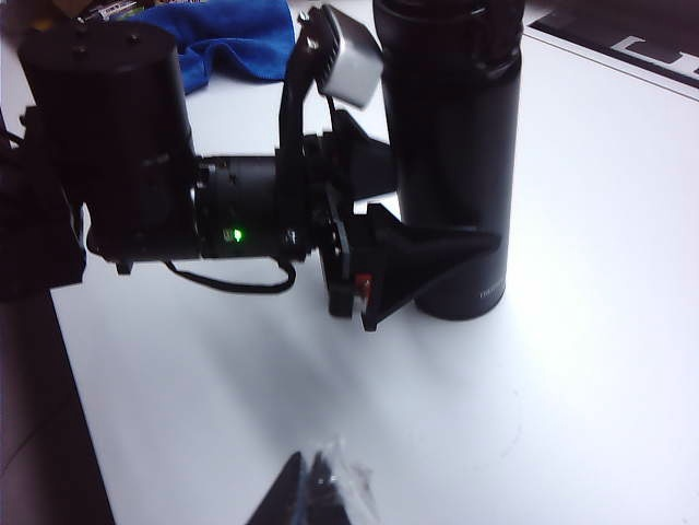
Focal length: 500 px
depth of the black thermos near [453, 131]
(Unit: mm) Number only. 223
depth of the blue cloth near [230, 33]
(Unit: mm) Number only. 625
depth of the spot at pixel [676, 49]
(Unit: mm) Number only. 472
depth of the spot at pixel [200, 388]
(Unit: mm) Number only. 330
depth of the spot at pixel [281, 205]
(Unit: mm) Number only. 235
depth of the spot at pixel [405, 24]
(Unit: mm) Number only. 194
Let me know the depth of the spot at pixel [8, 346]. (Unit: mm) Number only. 385
